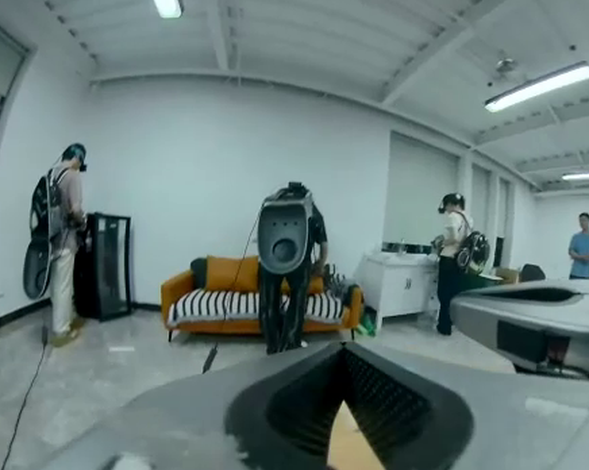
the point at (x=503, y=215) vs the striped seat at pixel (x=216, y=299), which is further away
the point at (x=503, y=215)
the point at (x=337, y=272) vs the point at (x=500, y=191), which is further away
the point at (x=500, y=191)
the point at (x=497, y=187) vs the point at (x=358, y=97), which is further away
the point at (x=497, y=187)
